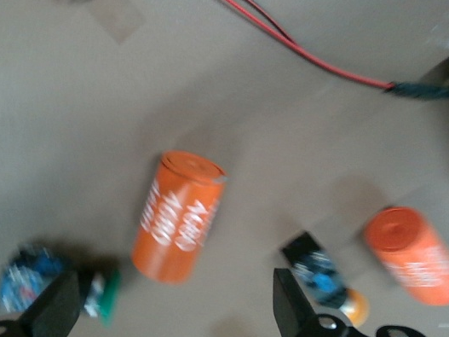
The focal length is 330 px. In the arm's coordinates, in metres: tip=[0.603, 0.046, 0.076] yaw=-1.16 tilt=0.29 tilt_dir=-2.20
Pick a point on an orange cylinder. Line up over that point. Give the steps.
Orange cylinder: pixel (179, 217)
Spot straight below the gripper: (170, 224)
Error right in the picture ≈ 0.006 m
Error up in the picture ≈ 0.005 m
Picture right, in the arm's axes = (cos(yaw), sin(yaw)) = (cos(-1.16), sin(-1.16)) = (0.399, -0.917)
Picture up, in the arm's axes = (-sin(yaw), cos(yaw)) = (0.917, 0.399)
Move = error right × picture right + error up × picture up = 0.006 × (0.399, -0.917) + 0.005 × (0.917, 0.399) = (0.007, -0.004) m
Target = tip + move = (0.603, 0.046) + (0.007, -0.004) = (0.610, 0.042) m
Length of the move = √(0.007² + (-0.004)²) = 0.008 m
Lined up before moving (within 0.02 m)? 0.008 < 0.02, so yes
